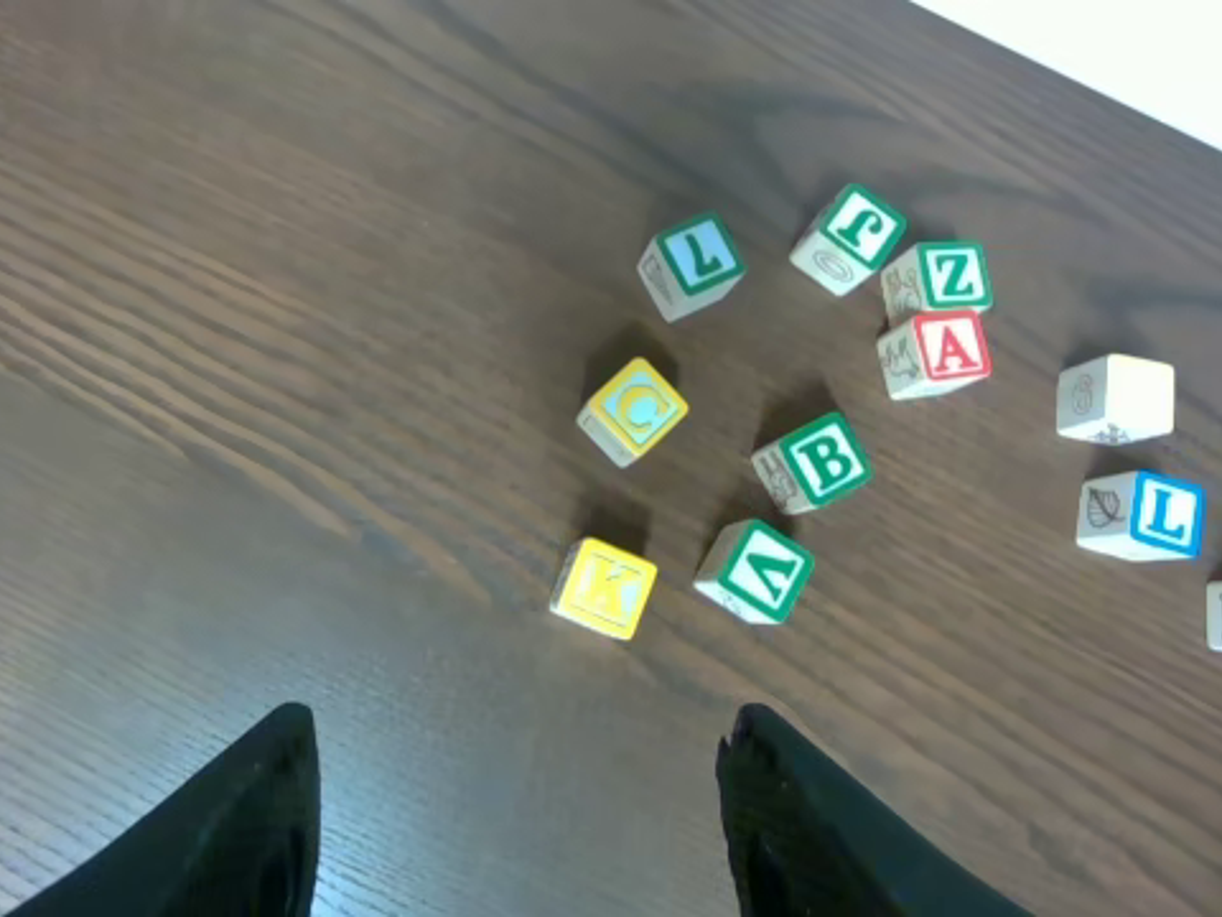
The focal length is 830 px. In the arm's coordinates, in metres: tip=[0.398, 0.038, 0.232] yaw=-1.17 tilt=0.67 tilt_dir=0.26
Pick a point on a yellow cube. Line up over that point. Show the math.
Yellow cube: pixel (607, 576)
Spot straight below the gripper: (444, 664)
Offset right in the image ≈ 0.059 m
Offset up in the image ≈ 0.034 m
Image right, in the arm's axes = (cos(yaw), sin(yaw)) = (cos(-1.17), sin(-1.17)) = (0.390, -0.921)
Image up, in the arm's axes = (-sin(yaw), cos(yaw)) = (0.921, 0.390)
Move = offset right * image right + offset up * image up = 0.059 * (0.390, -0.921) + 0.034 * (0.921, 0.390) = (0.054, -0.041) m
Goal = tip + move = (0.398, 0.038) + (0.054, -0.041) = (0.452, -0.003) m
Distance to move = sqrt(0.054^2 + (-0.041)^2) = 0.068 m
Already lined up (within 0.02 m)? 0.068 >= 0.02, so no
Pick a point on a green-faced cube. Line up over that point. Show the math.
Green-faced cube: pixel (693, 268)
Spot straight below the gripper: (444, 664)
Offset right in the image ≈ 0.094 m
Offset up in the image ≈ 0.158 m
Image right, in the arm's axes = (cos(yaw), sin(yaw)) = (cos(-1.17), sin(-1.17)) = (0.390, -0.921)
Image up, in the arm's axes = (-sin(yaw), cos(yaw)) = (0.921, 0.390)
Move = offset right * image right + offset up * image up = 0.094 * (0.390, -0.921) + 0.158 * (0.921, 0.390) = (0.182, -0.025) m
Goal = tip + move = (0.398, 0.038) + (0.182, -0.025) = (0.580, 0.013) m
Distance to move = sqrt(0.182^2 + (-0.025)^2) = 0.184 m
Already lined up (within 0.02 m)? 0.184 >= 0.02, so no
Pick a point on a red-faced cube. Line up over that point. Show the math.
Red-faced cube: pixel (930, 352)
Spot straight below the gripper: (444, 664)
Offset right in the image ≈ 0.194 m
Offset up in the image ≈ 0.127 m
Image right, in the arm's axes = (cos(yaw), sin(yaw)) = (cos(-1.17), sin(-1.17)) = (0.390, -0.921)
Image up, in the arm's axes = (-sin(yaw), cos(yaw)) = (0.921, 0.390)
Move = offset right * image right + offset up * image up = 0.194 * (0.390, -0.921) + 0.127 * (0.921, 0.390) = (0.193, -0.129) m
Goal = tip + move = (0.398, 0.038) + (0.193, -0.129) = (0.591, -0.091) m
Distance to move = sqrt(0.193^2 + (-0.129)^2) = 0.232 m
Already lined up (within 0.02 m)? 0.232 >= 0.02, so no
